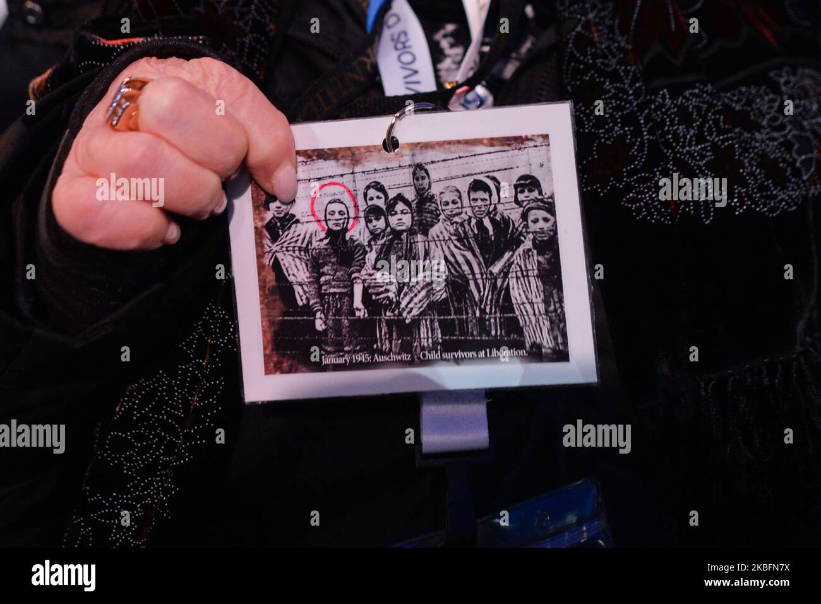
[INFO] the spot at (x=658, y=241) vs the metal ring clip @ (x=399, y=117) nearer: The metal ring clip @ (x=399, y=117).
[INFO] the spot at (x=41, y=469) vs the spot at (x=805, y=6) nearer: The spot at (x=41, y=469).
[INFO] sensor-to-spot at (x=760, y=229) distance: 31.2 centimetres.
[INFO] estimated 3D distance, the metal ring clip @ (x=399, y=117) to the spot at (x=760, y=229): 16.8 centimetres.
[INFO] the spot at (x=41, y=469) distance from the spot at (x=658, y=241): 26.5 centimetres.
